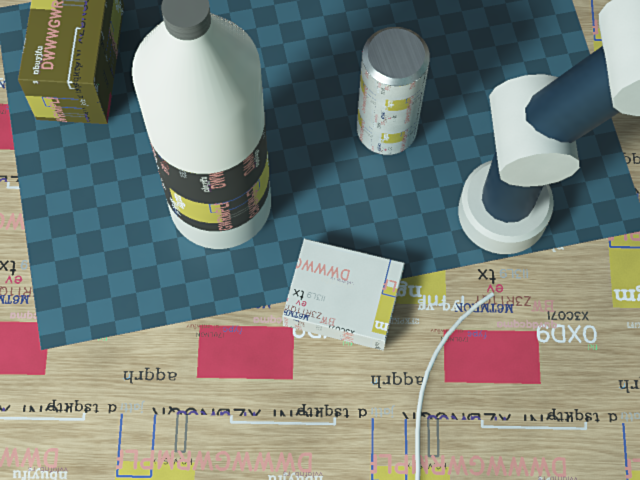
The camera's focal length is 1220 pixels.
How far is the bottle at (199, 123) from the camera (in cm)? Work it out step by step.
Actual span ≈ 8.5 cm
Endpoints: (147, 128), (264, 118)
Span in pixels = √((264 − 147)² + (128 − 118)²) = 117 px
Distance from the camera = focal length × actual span ÷ span in pixels = 1220 × 8.5 ÷ 117 = 88.6 cm
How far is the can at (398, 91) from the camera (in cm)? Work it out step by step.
Actual span ≈ 5.1 cm
Endpoints: (360, 88), (423, 93)
Span in pixels = √((423 − 360)² + (93 − 88)²) = 63 px
Distance from the camera = focal length × actual span ÷ span in pixels = 1220 × 5.1 ÷ 63 = 98.8 cm
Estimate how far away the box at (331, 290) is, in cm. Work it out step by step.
Actual span ≈ 8.5 cm
Endpoints: (292, 281), (393, 306)
Span in pixels = √((393 − 292)² + (306 − 281)²) = 104 px
Distance from the camera = focal length × actual span ÷ span in pixels = 1220 × 8.5 ÷ 104 = 99.7 cm
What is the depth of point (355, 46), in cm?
110.9
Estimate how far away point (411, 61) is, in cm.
95.1
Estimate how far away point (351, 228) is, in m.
1.044
